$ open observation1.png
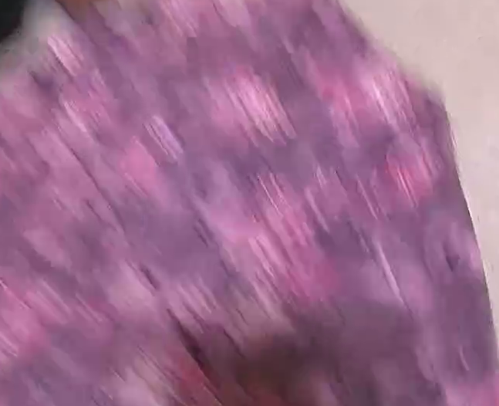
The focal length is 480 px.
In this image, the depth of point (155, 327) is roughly twenty centimetres.
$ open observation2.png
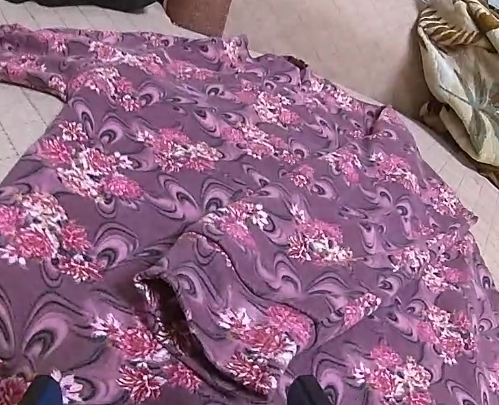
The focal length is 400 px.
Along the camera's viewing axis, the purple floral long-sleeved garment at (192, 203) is twenty-six centimetres out.
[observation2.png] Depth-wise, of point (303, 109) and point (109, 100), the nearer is point (109, 100).
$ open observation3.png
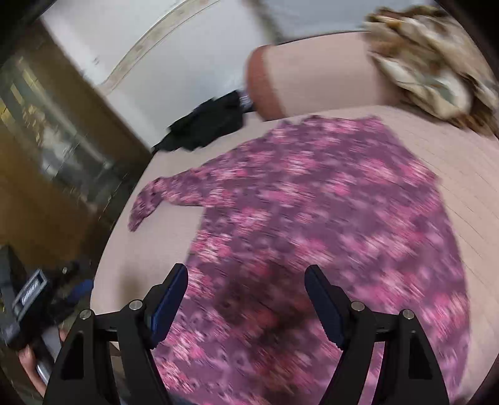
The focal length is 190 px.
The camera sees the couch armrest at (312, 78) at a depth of forty centimetres.
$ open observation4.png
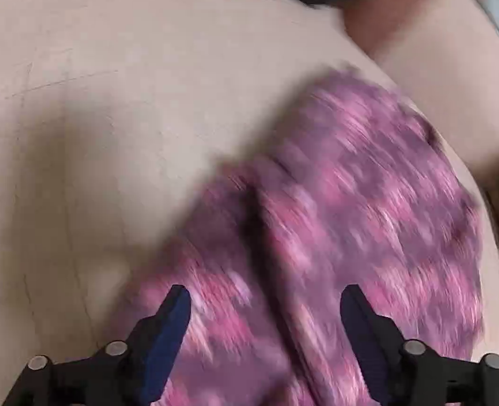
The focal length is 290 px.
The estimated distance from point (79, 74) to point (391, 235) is twenty-nine centimetres.
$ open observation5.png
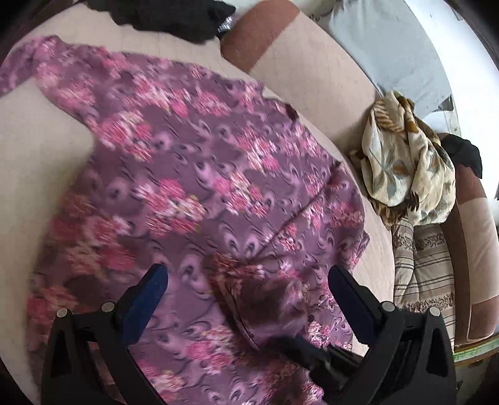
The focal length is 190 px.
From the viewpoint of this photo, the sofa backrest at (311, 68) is thirty-three centimetres away.
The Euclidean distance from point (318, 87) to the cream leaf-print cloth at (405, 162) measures thirty-one centimetres.
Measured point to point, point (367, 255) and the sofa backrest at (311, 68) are forty-six centimetres apart.
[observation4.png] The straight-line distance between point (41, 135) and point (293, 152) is seventeen centimetres.
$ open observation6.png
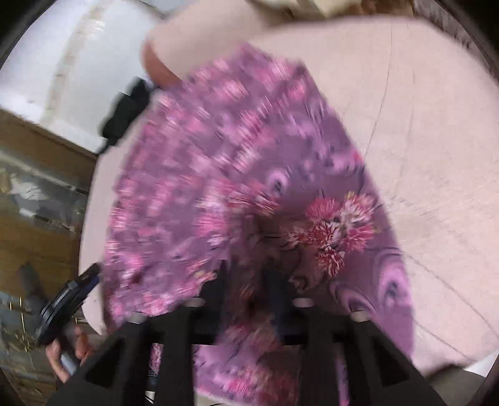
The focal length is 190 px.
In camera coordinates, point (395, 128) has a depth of eleven centimetres.
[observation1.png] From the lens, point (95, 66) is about thirty-six centimetres away.
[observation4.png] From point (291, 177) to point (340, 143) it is seven centimetres.
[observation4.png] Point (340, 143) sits twenty-four centimetres from the camera.
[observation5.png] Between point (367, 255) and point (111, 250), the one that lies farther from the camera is point (367, 255).
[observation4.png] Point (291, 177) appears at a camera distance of twenty centimetres.
